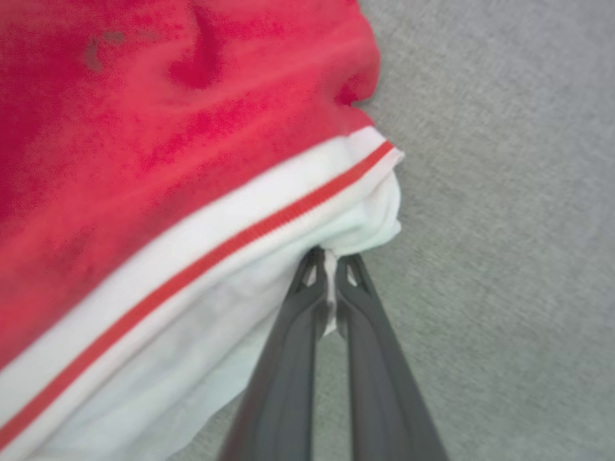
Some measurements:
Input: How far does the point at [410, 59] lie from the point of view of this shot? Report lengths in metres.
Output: Roughly 0.118 m from the viewpoint.
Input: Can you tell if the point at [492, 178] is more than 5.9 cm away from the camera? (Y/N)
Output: Y
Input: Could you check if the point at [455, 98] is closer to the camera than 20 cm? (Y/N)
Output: Y
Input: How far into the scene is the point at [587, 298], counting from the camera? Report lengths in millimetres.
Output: It's 122 mm away.
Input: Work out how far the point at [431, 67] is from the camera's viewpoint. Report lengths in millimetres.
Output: I'd estimate 119 mm.
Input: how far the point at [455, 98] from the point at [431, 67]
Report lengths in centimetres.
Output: Close to 1.5 cm.
